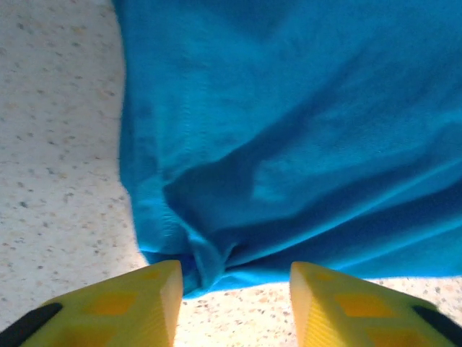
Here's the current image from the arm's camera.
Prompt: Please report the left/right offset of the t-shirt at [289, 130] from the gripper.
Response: right 1 inch

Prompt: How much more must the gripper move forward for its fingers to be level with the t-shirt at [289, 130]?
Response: 2 inches

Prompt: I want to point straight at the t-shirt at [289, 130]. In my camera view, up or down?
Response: up

